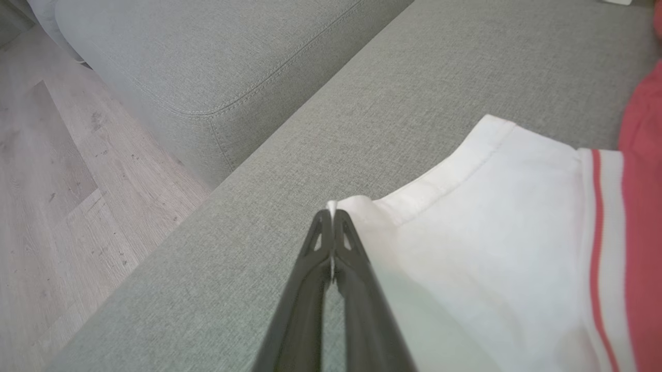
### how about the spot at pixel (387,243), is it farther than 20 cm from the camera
No

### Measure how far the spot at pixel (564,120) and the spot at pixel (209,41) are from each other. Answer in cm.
About 40.3 cm.

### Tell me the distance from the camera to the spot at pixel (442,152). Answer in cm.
The camera is 15.8 cm from the spot at pixel (442,152).

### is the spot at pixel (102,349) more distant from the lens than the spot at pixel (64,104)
No

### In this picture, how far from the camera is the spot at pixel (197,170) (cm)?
37.6 cm or so.

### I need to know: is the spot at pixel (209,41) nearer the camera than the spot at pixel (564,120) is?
No

